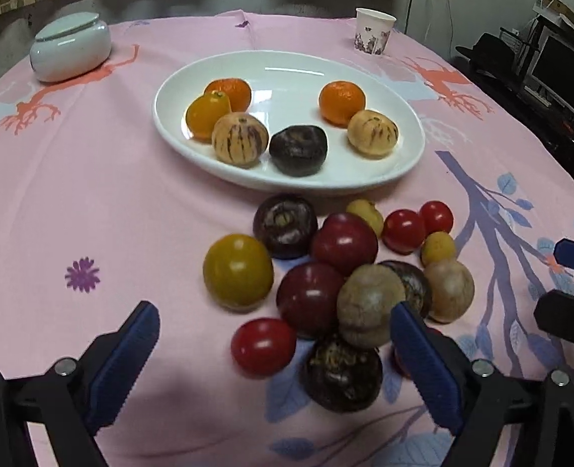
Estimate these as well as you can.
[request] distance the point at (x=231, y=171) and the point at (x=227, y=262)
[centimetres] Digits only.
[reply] 6.4
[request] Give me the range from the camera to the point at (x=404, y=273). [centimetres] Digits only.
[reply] 16.5
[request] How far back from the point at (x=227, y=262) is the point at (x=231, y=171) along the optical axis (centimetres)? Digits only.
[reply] 3.4
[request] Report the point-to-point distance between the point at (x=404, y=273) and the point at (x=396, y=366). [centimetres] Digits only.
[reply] 5.4
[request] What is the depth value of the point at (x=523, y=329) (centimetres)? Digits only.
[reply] 17.7
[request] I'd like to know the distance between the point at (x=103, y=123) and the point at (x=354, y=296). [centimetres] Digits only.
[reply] 28.5
